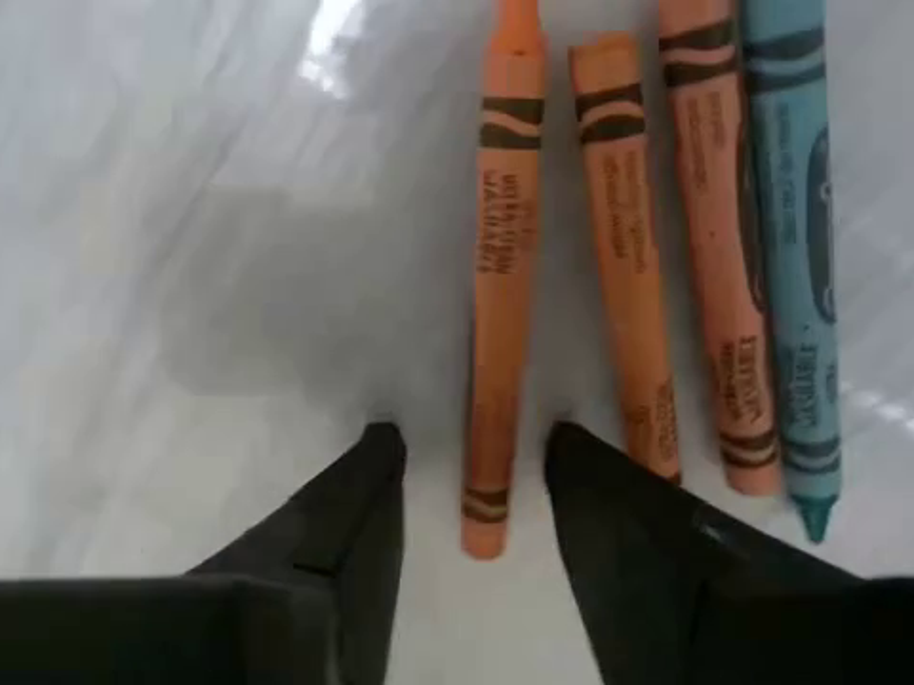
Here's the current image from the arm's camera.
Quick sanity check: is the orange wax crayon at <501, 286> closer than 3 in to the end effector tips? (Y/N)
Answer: Y.
